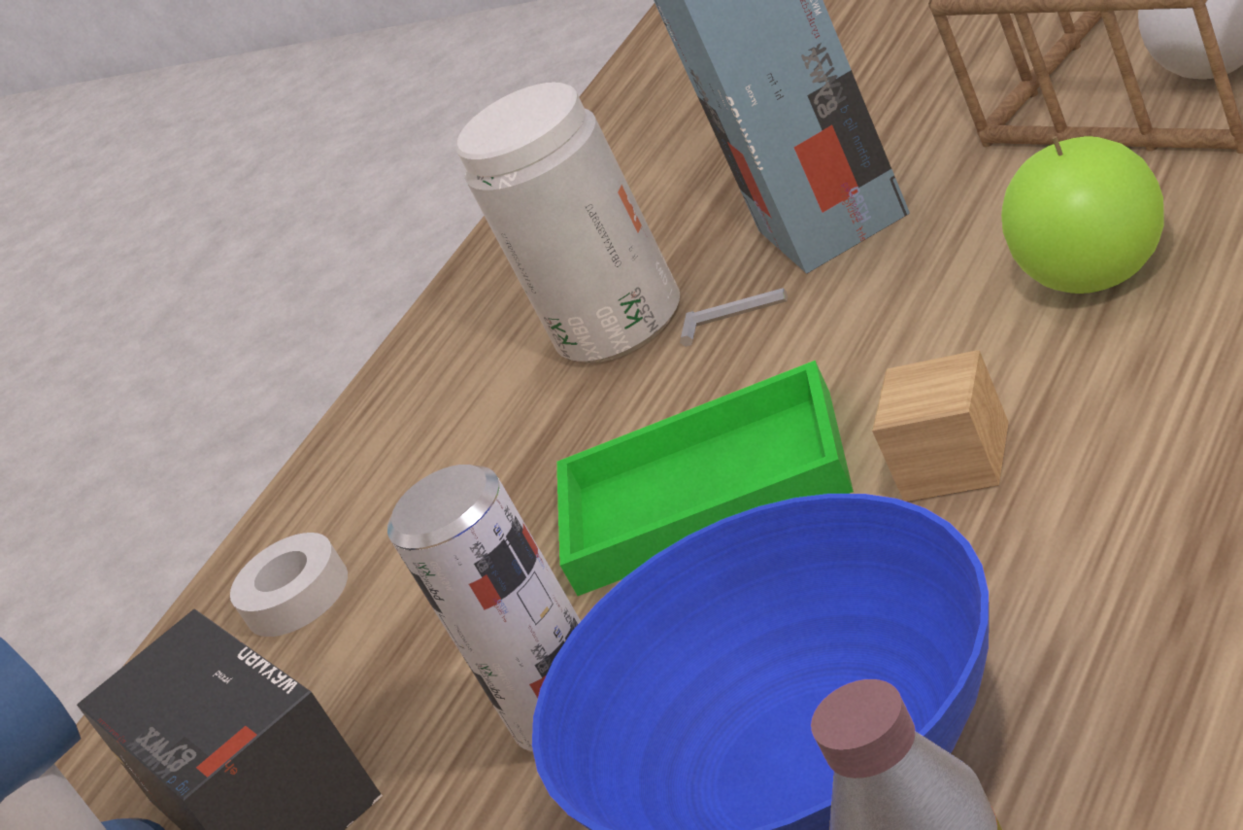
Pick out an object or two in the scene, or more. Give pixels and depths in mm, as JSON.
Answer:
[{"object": "block", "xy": [941, 427], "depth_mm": 957}, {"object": "hex key", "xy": [728, 312], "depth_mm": 1190}]

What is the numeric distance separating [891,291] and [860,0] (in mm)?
385

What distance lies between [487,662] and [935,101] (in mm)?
543

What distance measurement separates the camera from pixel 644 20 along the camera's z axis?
159.5cm

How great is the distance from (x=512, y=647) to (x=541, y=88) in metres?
0.389

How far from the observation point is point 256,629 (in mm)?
1131

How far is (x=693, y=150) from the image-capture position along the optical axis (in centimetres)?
138.3

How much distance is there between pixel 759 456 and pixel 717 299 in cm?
17.4

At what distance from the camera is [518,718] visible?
93.9cm

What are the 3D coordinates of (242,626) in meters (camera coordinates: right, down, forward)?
(-0.206, 0.115, 1.149)

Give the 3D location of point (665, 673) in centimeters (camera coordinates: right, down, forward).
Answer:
(1.9, 11.2, 91.9)

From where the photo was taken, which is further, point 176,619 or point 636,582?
point 176,619

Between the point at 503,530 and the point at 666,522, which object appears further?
the point at 666,522

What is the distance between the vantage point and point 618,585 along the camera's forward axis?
919mm

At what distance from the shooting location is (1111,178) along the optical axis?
1019 millimetres

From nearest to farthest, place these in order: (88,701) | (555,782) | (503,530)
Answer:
(555,782)
(503,530)
(88,701)

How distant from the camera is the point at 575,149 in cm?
114.5

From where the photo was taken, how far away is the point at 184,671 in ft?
3.282
